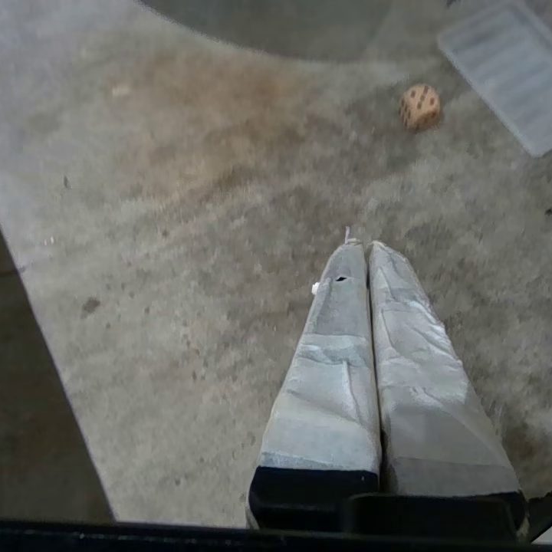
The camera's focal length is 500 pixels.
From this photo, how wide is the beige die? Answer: About 6.0cm.
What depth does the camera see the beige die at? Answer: Maybe 75.0cm.
